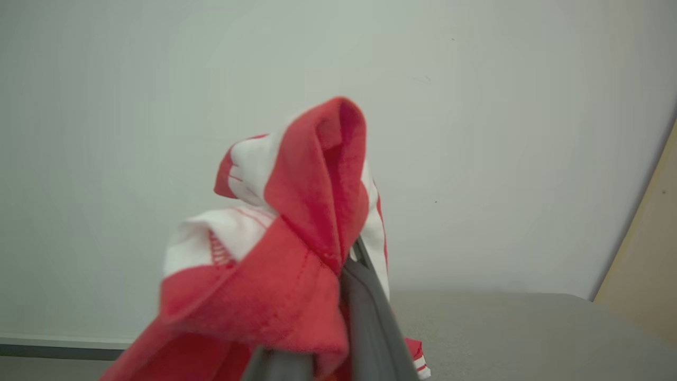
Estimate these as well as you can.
- Depth to point (485, 88), please.
- Roughly 23.0 inches.
- depth of point (424, 287)
- Roughly 28.6 inches.
- What's the distance to point (85, 37) from the camera position?
- About 17.8 inches from the camera.
- Measure the straight-line distance from point (85, 37) to point (81, 116).
- Estimated: 5.8 inches.
- From the camera, how far is point (81, 116)?
- Maybe 19.3 inches.
- what is distance of point (165, 116) to the camera
- It's roughly 20.5 inches from the lens.
